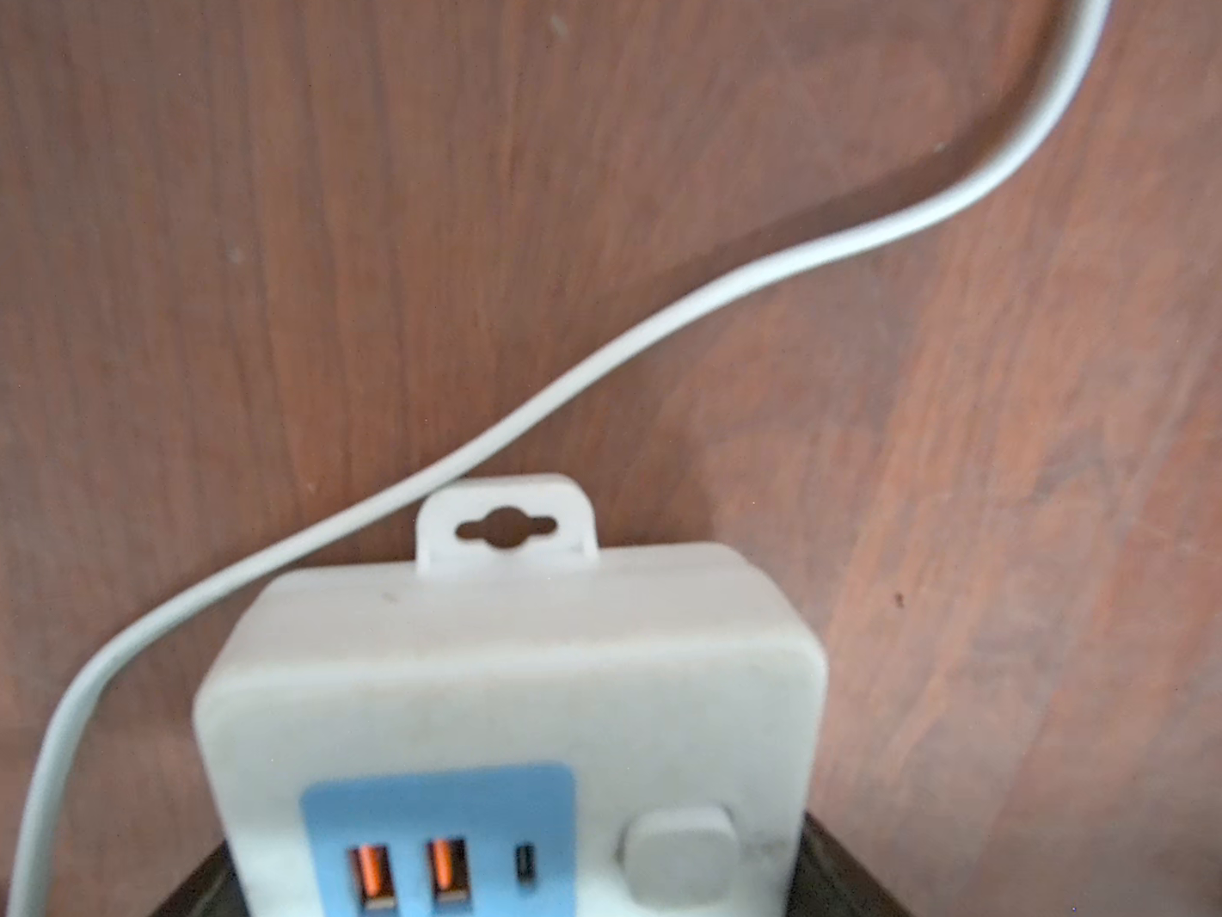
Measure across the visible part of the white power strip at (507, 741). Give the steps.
Physical size ≈ 7.5 cm
Endpoints: (199, 741), (814, 741)
Apparent size = 814 − 199 = 615 px
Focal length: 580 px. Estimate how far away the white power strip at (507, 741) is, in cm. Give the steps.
Distance = focal length × physical size ÷ apparent size = 580 × 7.5 ÷ 615 = 7.1 cm
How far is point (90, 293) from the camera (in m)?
0.07
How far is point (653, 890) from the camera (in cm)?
7.7
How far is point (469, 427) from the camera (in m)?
0.08
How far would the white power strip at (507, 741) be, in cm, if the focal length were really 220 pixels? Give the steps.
Distance = focal length × physical size ÷ apparent size = 220 × 7.5 ÷ 615 = 2.7 cm
